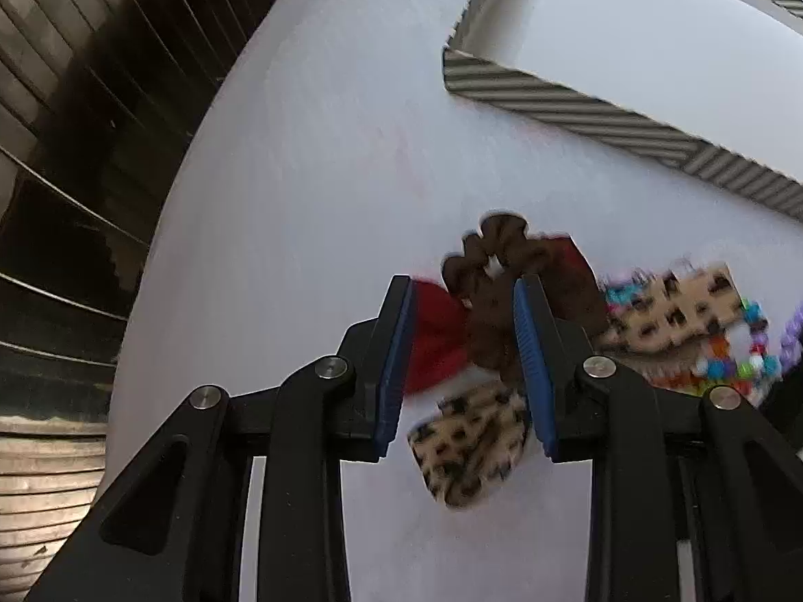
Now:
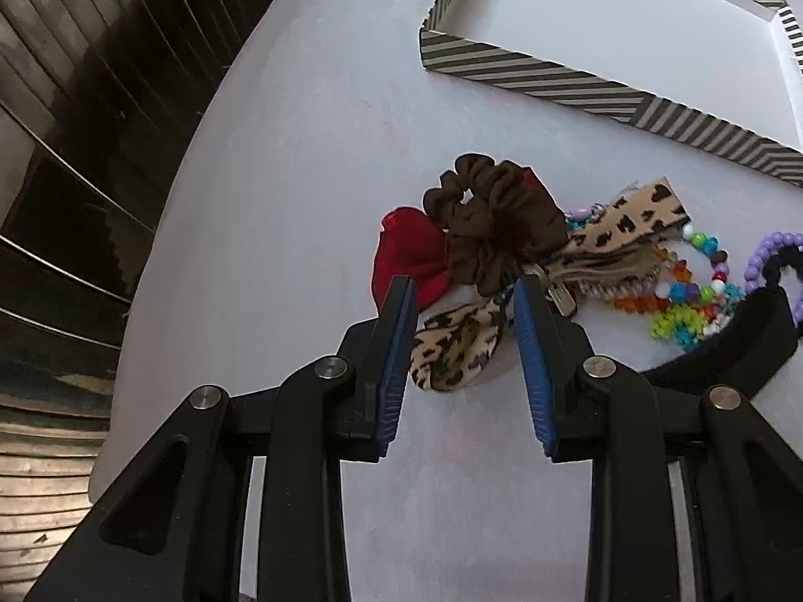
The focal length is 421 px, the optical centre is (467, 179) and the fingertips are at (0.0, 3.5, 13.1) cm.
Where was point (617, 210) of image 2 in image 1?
[668, 300]
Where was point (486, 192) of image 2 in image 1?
[518, 270]
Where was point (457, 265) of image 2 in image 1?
[480, 354]
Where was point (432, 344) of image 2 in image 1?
[446, 437]
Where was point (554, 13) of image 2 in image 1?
[596, 28]
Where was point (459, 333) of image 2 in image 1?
[480, 438]
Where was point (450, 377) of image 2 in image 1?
[466, 485]
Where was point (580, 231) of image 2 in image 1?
[620, 312]
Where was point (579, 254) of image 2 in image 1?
[620, 346]
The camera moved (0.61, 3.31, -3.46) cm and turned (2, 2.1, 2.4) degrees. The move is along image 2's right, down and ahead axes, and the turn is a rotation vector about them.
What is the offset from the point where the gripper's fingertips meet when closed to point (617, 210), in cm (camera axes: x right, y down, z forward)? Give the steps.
In image 1: (668, 300)
Lens distortion: too large to triangulate
Depth by eye ≈ 17.8 cm
Right of the camera ≈ 6.7 cm
Down from the camera ≈ 1.4 cm
Offset = (right, down, depth) - fingertips = (6.7, 1.4, 17.8) - (0.0, 3.5, 13.1) = (6.7, -2.1, 4.7) cm
Between the fingers? no
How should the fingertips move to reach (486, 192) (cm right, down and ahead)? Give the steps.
In image 1: (518, 270)
Lens distortion: small
With the camera's turn undone = (518, 270) rotated by (-2, -2.1, -2.4) degrees = (507, 283)
Disparity in y = 283 - 192 = 91 px
Pixels from centre = 283 - 179 = 104 px
Depth = (focal length · move down - pixels from centre · move ahead) / disparity = (421 · 3.31 - 104 · (-3.46)) / 91 = (1393.51 - (-359.84)) / 91 = 1753.35 / 91 = 19.3 cm
Right of the camera = (x - centre x) · depth / focal length = (486 - 467) · 19.3 / 421 = 0.9 cm
Down from the camera = (y - centre y) · depth / focal length = (192 - 179) · 19.3 / 421 = 0.6 cm
Offset = (right, down, depth) - fingertips = (0.9, 0.6, 19.3) - (0.0, 3.5, 13.1) = (0.9, -2.9, 6.2) cm
Between the fingers? no
